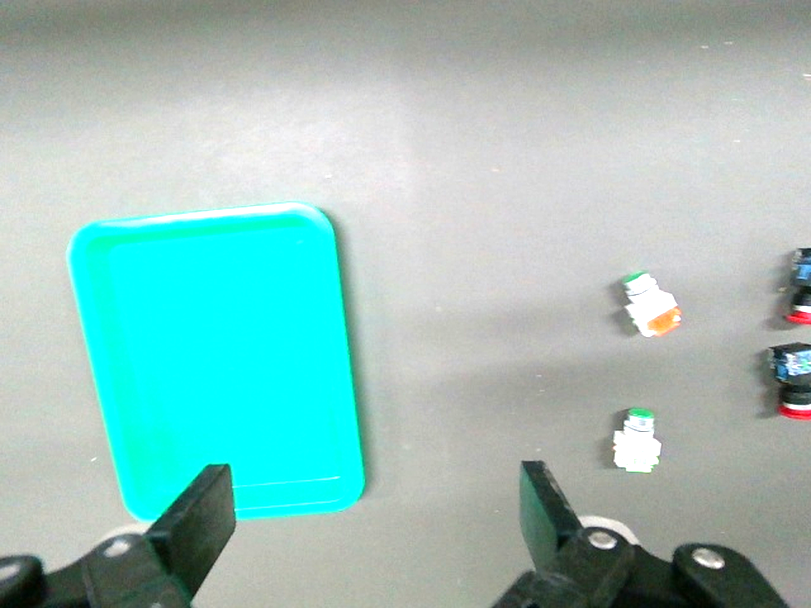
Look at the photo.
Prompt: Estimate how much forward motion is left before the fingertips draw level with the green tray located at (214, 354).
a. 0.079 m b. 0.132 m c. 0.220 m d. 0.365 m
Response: d

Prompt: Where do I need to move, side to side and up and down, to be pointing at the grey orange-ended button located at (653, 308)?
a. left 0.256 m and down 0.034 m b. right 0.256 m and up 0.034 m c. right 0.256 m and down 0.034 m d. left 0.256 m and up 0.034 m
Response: b

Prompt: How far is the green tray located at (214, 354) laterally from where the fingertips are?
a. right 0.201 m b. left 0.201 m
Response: b

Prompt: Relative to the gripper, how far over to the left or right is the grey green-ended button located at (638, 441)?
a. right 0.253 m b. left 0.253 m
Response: a

